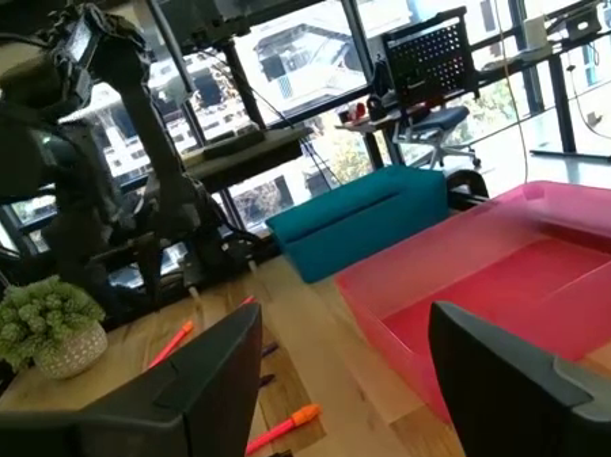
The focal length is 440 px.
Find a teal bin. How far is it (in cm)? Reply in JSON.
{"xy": [372, 212], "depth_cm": 62.1}
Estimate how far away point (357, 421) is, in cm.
34.6
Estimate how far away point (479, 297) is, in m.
0.441
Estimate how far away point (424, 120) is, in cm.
252.3
